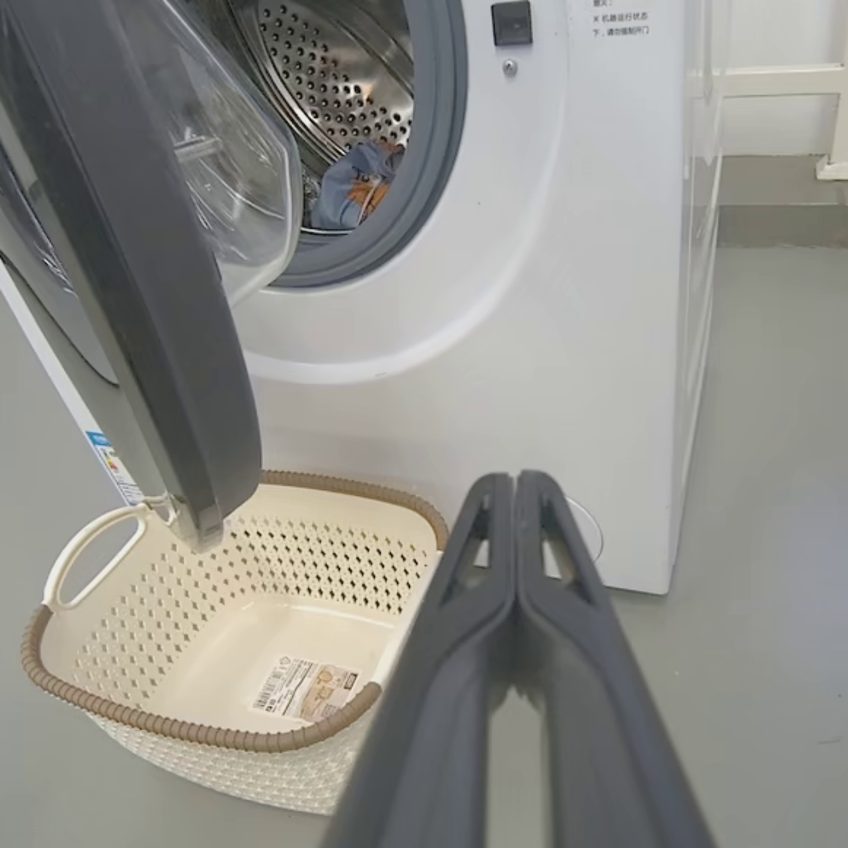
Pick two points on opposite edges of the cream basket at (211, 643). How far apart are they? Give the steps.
True size ≈ 22.5 cm
Endpoints: (160, 765), (283, 474)
Size in pixels = √((283 - 160)² + (765 - 474)²) = 316 px
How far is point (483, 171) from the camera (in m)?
0.434
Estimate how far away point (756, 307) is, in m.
0.978
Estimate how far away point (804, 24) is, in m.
1.044
